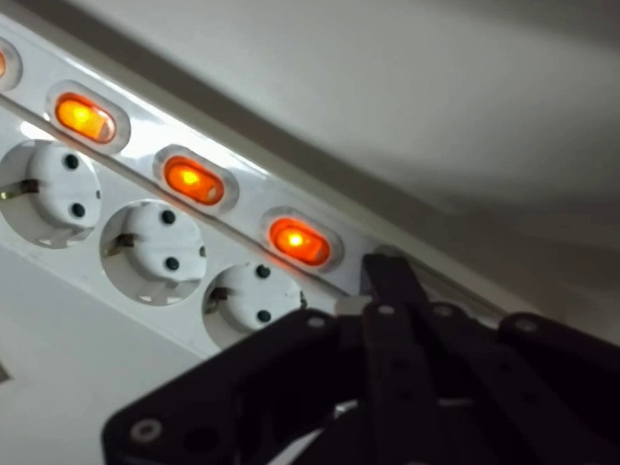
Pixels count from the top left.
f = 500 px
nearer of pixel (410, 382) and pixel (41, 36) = pixel (410, 382)
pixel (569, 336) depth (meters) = 0.119
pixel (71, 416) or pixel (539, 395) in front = pixel (539, 395)
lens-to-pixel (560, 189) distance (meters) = 0.194
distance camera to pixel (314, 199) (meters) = 0.172
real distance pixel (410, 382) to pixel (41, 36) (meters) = 0.155
